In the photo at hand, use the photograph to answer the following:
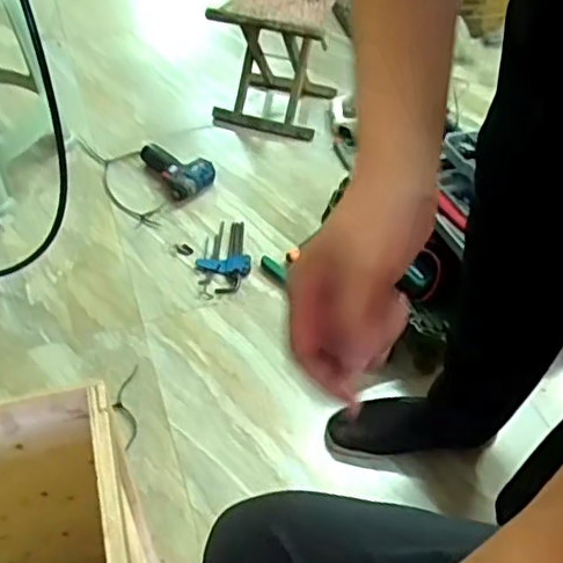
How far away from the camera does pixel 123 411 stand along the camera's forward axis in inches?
46.63

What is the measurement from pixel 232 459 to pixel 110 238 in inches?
25.11

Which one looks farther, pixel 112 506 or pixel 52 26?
pixel 52 26

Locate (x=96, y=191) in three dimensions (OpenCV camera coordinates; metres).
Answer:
(-0.434, -0.211, 1.652)

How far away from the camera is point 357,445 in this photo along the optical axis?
1123 mm

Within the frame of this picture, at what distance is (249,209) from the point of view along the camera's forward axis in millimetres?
1629

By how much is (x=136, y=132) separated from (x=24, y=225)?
43.7 cm

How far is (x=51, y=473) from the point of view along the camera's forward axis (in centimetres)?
71.4

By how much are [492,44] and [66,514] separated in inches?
78.44

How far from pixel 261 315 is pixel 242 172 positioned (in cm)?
52.4

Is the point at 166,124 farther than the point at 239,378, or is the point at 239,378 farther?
the point at 166,124

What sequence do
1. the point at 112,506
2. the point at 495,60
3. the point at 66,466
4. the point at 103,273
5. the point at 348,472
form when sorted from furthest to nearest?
the point at 495,60 > the point at 103,273 > the point at 348,472 > the point at 66,466 > the point at 112,506

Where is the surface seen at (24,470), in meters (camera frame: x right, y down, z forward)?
(-0.258, 0.190, 0.698)

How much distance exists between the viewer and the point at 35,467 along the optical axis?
698 mm

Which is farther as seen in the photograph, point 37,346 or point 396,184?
point 37,346

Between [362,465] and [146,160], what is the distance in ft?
3.263

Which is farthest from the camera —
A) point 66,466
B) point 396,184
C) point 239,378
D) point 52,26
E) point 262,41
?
point 52,26

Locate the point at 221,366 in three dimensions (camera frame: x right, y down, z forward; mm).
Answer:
(-109, 155, 1266)

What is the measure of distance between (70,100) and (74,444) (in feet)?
4.993

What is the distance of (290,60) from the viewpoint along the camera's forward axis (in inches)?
72.41

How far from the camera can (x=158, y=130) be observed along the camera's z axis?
1888mm

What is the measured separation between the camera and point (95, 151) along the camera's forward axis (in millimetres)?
1824

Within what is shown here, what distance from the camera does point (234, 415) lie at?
119.0 centimetres
